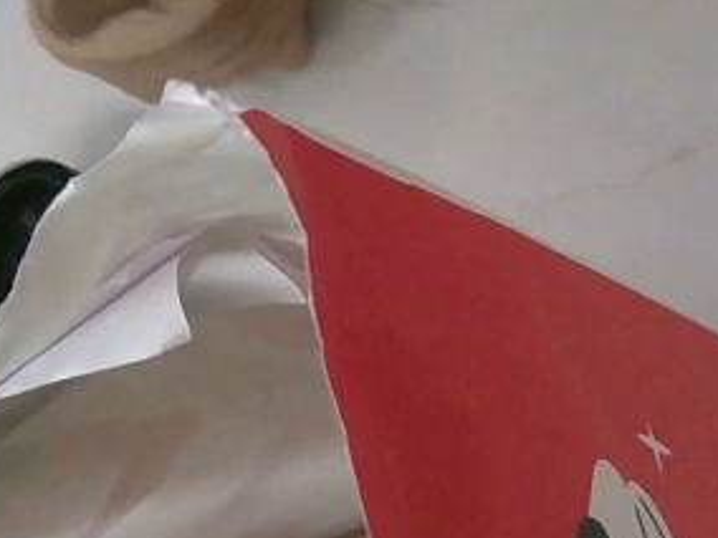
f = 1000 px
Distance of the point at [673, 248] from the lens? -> approx. 349 mm
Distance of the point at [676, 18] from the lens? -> approx. 368 mm
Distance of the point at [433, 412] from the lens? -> approx. 102 mm
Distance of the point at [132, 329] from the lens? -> approx. 111 mm
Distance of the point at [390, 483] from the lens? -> approx. 91 mm
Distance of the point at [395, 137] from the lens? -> approx. 423 mm
